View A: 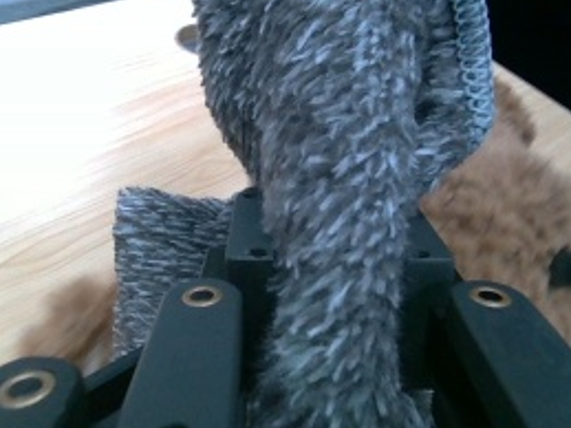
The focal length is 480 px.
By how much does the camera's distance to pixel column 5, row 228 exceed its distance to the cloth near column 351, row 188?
0.187 m
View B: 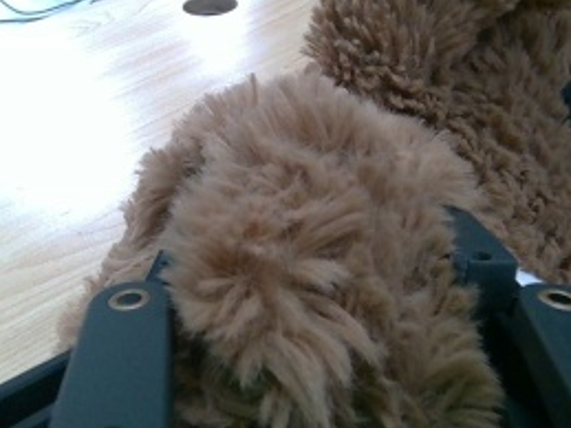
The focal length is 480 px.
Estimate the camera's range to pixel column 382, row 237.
0.078 m
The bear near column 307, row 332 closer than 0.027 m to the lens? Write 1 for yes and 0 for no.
0
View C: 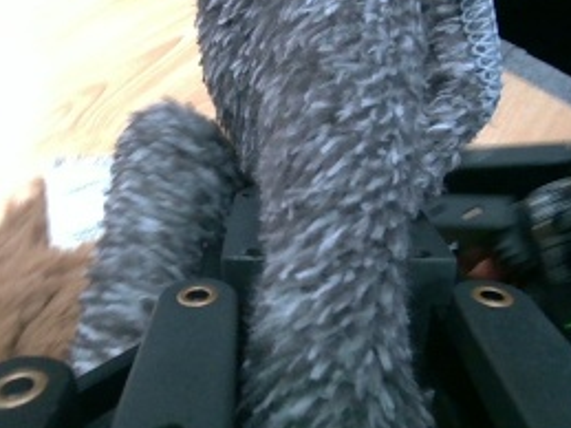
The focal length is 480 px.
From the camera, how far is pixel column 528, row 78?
0.379 m
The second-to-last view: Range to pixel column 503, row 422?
0.066 m
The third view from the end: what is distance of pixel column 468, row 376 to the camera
0.068 m
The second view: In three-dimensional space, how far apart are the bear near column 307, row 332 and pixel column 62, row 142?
0.271 m
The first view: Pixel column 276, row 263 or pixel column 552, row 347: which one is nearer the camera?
pixel column 552, row 347
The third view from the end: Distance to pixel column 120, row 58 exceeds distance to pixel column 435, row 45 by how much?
0.279 m
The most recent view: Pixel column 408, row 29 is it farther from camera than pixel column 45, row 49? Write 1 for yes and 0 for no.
0
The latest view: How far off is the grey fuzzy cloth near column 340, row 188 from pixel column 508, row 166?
0.082 m
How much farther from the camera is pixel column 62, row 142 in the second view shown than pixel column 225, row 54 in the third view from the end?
0.193 m
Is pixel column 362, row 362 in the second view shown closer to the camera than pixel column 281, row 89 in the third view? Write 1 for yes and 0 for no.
1
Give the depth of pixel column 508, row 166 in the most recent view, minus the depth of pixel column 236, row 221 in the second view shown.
0.061 m
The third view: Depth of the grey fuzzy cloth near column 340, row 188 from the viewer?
0.076 m
